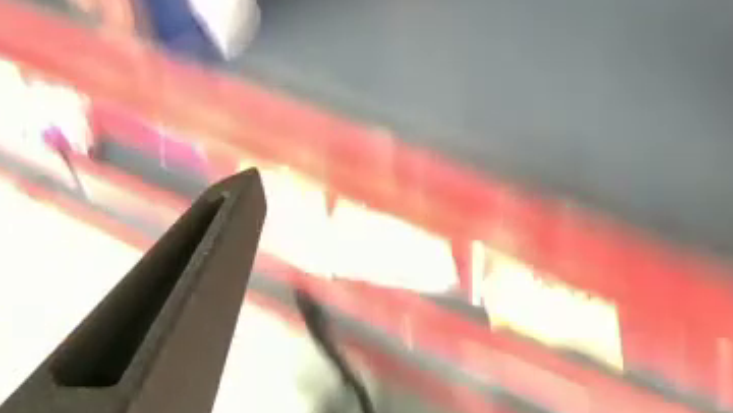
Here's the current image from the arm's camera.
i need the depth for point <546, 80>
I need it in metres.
about 0.251 m
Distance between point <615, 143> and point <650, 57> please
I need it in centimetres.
about 4.0 cm
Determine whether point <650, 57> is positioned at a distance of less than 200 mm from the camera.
no
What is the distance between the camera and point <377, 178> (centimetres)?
about 27.1 cm
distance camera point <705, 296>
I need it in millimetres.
about 222 mm
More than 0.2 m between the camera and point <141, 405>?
no
